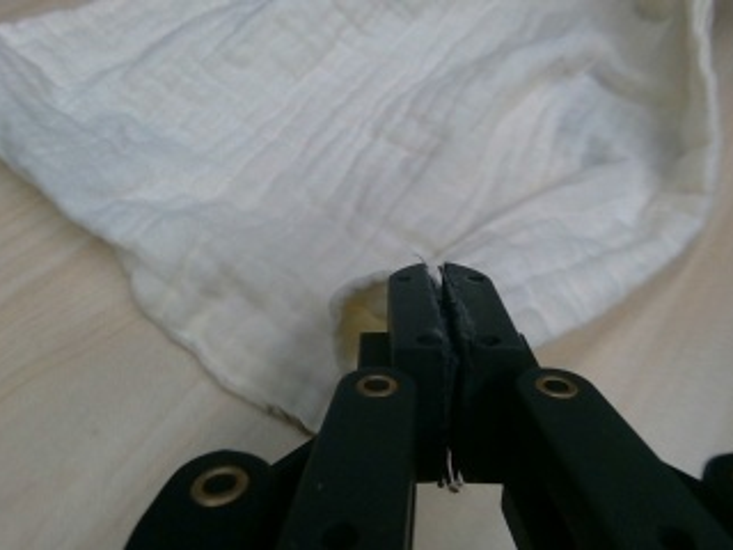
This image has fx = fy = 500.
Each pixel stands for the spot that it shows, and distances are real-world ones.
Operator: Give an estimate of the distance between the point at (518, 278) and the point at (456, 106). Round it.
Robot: 0.09 meters
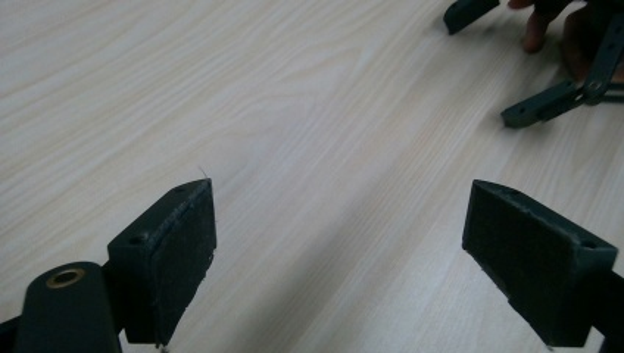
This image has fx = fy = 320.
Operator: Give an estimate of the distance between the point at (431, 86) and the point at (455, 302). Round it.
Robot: 0.15 meters
